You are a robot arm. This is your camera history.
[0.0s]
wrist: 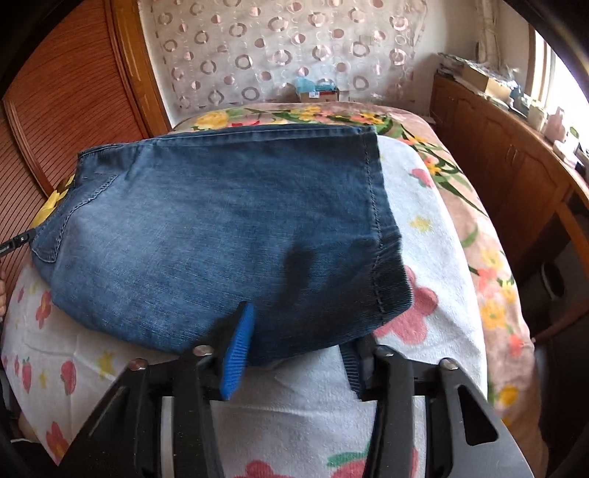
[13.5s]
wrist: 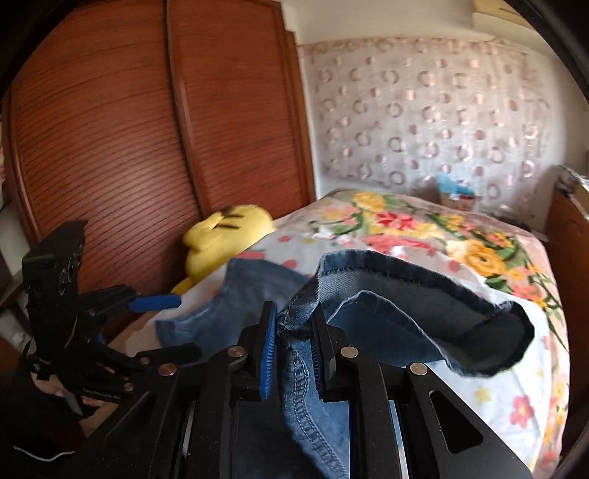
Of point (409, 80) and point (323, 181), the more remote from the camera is point (323, 181).
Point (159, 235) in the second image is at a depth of 80.8cm.
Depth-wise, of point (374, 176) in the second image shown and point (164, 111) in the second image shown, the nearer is point (164, 111) in the second image shown.
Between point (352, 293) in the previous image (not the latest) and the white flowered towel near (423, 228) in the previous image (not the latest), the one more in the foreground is point (352, 293) in the previous image (not the latest).
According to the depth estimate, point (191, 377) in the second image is 6.5cm from the camera.
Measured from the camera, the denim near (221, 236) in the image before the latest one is 14.9cm away.
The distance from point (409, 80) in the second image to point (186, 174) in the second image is 187.6cm.
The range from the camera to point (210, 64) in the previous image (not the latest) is 136.9cm.
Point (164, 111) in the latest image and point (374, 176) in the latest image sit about 191.5cm from each other.
